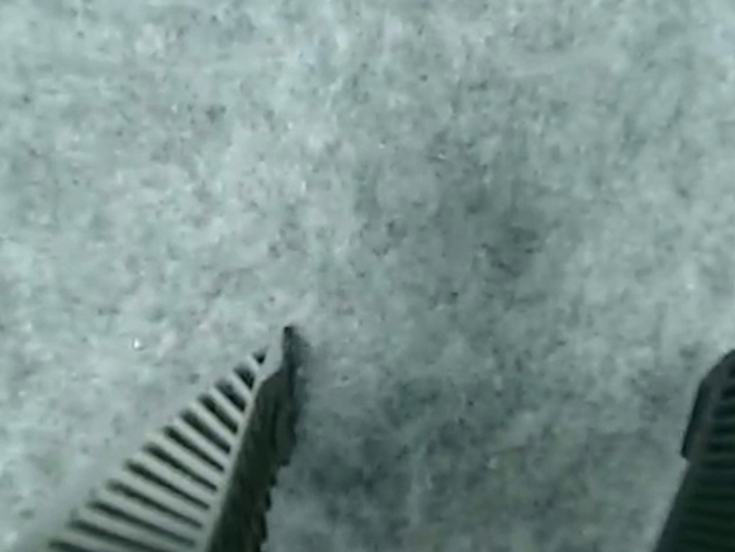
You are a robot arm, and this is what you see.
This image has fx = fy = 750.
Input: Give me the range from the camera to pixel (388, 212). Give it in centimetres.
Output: 12.6
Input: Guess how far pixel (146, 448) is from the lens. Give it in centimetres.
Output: 9.8
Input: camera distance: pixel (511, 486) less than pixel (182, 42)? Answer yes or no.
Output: No
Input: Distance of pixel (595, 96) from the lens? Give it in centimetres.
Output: 13.0
